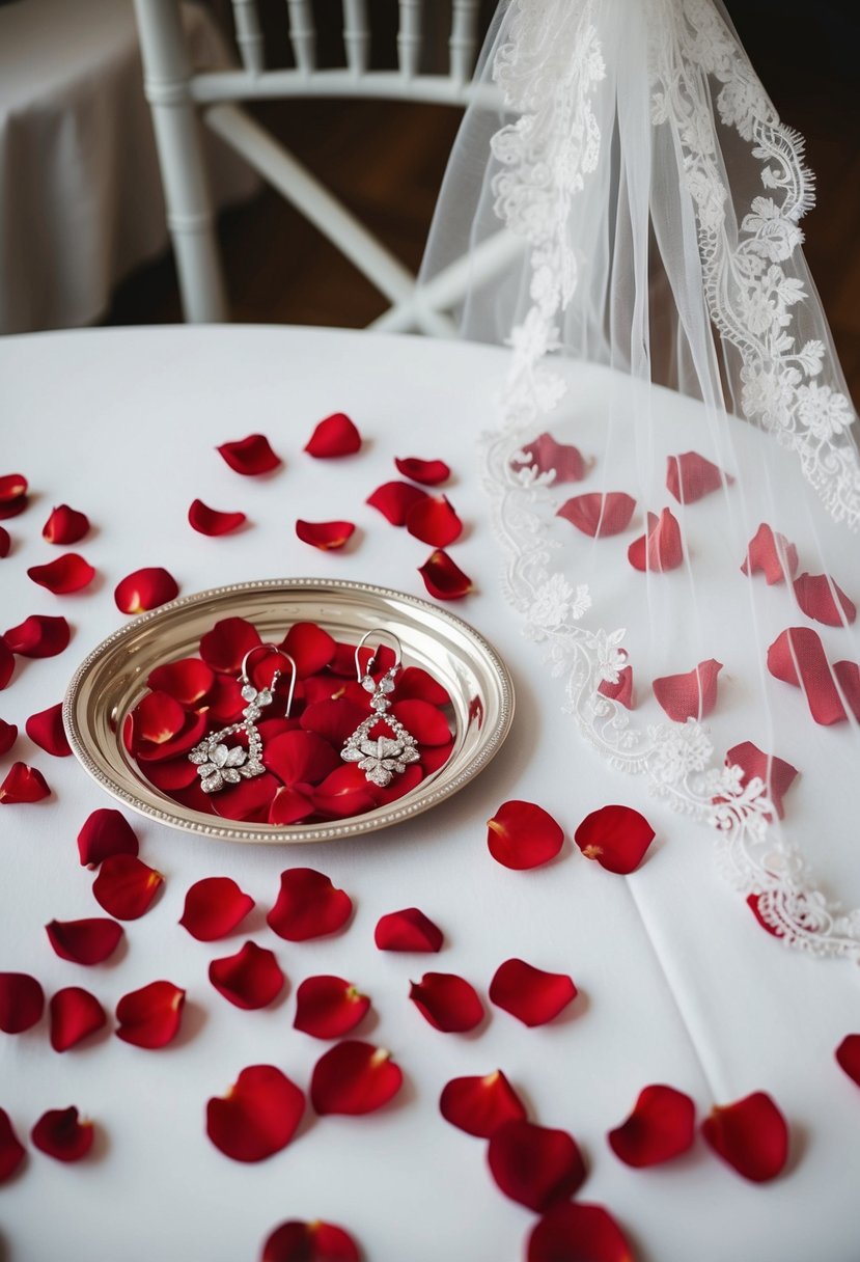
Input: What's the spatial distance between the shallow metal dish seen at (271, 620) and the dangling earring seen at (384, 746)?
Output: around 9.0 cm
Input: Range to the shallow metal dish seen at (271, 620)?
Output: around 73.5 cm
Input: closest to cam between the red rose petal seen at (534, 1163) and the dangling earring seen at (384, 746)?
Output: the red rose petal
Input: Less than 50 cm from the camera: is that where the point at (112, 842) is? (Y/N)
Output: N
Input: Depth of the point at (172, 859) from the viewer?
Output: around 63.8 cm
